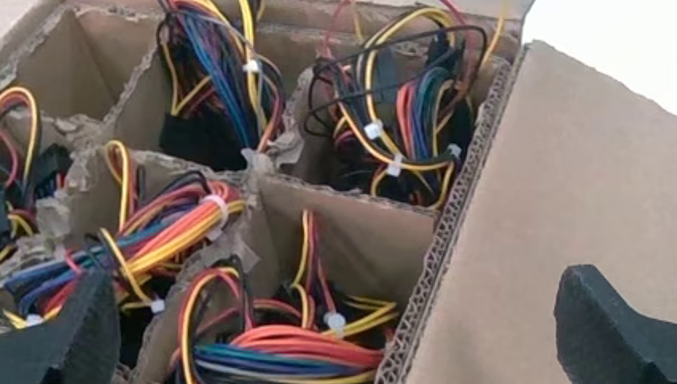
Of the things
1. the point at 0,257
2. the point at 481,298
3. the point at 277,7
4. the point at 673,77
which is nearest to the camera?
the point at 481,298

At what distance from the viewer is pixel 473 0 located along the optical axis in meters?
0.321

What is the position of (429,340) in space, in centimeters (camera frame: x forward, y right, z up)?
(21.5, 2.8, -4.6)

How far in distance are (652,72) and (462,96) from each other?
0.435 m

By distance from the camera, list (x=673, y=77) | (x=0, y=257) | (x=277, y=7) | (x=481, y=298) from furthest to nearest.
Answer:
(x=673, y=77)
(x=277, y=7)
(x=0, y=257)
(x=481, y=298)

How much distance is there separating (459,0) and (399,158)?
0.324 ft

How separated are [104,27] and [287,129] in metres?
0.145

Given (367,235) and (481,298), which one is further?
(367,235)

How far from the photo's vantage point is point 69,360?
0.386ft

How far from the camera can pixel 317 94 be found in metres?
0.320

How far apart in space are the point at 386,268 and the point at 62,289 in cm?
13.3

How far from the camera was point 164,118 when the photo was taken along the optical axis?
36.1cm

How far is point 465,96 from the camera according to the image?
32.3 centimetres

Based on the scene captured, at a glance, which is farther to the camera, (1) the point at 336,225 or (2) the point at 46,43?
(2) the point at 46,43

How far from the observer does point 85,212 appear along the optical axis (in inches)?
12.16

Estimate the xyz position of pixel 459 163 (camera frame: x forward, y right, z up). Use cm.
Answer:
(29.6, 5.0, 1.1)

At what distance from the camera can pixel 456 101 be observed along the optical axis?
320 mm

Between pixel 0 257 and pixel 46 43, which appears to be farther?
pixel 46 43

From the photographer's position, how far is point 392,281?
301 mm

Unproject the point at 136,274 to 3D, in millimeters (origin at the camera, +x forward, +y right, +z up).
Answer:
(224, -67, -27)

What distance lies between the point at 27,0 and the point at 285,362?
26.8cm

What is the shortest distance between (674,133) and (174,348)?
21.8 cm

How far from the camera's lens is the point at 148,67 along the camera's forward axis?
0.345 metres
